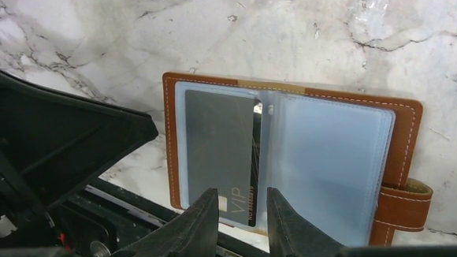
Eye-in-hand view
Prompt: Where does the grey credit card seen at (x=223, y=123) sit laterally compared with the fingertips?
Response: Left: 13 mm.

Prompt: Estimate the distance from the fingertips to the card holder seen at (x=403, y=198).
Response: Roughly 79 mm.

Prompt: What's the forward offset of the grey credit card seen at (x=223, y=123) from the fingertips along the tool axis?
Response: Roughly 57 mm.

